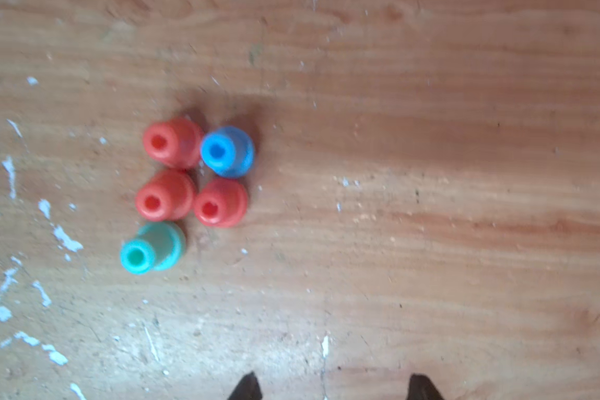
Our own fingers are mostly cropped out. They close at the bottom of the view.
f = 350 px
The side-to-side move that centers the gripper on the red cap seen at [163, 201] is 8.5 cm left.
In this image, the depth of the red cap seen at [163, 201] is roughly 17.0 cm.
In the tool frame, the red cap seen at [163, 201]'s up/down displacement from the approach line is 1.0 cm up.
